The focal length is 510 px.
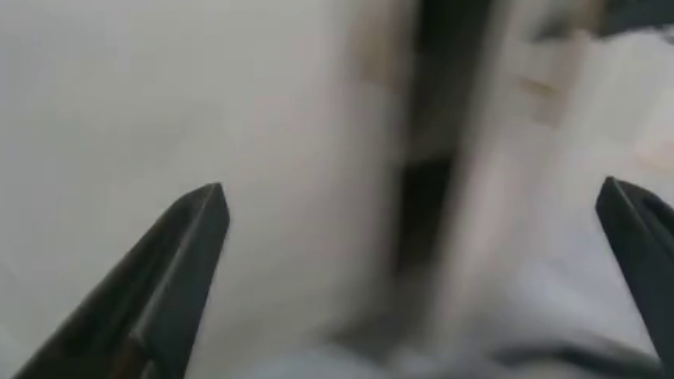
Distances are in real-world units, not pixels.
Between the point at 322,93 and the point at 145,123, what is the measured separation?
159mm

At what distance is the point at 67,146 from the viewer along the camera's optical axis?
408 mm

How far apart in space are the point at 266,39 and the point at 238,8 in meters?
0.04

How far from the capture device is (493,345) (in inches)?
34.17

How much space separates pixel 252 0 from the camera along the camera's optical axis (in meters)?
0.40

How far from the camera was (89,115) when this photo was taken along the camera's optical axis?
0.40 metres

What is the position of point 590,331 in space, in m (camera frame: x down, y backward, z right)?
(0.264, -0.891, 0.473)

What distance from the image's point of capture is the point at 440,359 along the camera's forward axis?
0.84m

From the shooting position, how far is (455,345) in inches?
33.94

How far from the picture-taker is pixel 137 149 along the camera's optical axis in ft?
1.44

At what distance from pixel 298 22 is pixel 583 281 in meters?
0.80

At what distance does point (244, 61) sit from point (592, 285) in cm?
82.4

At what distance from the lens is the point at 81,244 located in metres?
0.48

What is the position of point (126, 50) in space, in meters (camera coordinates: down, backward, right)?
(-0.097, -0.376, -0.147)

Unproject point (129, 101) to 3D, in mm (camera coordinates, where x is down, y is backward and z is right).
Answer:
(-66, -406, -157)

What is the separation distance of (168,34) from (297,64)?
11.3 cm

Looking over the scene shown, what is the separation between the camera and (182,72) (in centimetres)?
41.0
